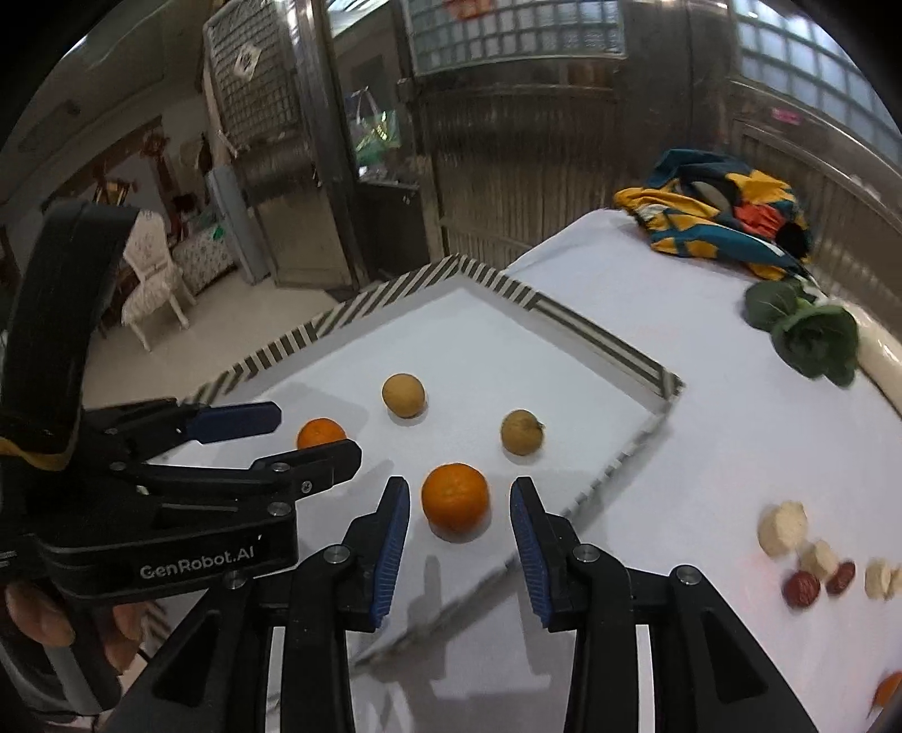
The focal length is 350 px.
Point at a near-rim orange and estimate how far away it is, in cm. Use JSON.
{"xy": [455, 497], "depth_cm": 15.6}
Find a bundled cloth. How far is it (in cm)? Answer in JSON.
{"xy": [716, 214], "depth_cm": 30.0}
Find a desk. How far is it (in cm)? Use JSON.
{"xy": [704, 451], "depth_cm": 18.0}
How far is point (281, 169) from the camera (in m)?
1.44
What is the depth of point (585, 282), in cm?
32.0
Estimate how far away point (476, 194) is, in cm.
85.9
